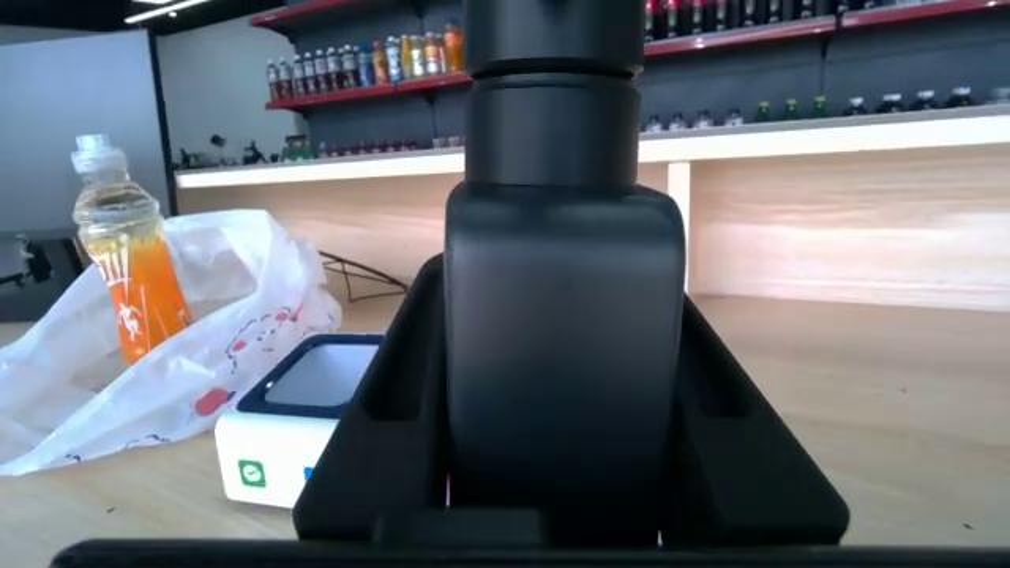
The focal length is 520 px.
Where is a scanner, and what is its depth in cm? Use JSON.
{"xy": [300, 426], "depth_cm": 28.6}
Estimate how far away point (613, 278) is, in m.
0.07
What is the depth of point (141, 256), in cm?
48.0
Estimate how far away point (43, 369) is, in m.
0.46
